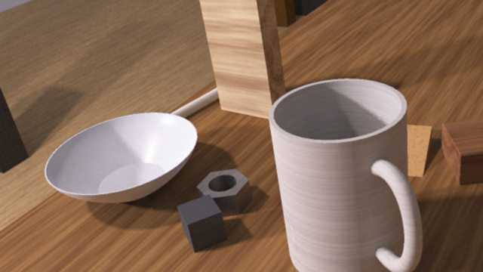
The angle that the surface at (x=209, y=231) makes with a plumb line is 0°.
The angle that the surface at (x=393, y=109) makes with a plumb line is 0°.
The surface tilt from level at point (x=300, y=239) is 90°.
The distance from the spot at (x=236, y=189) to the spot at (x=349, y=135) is 10.6 centimeters.
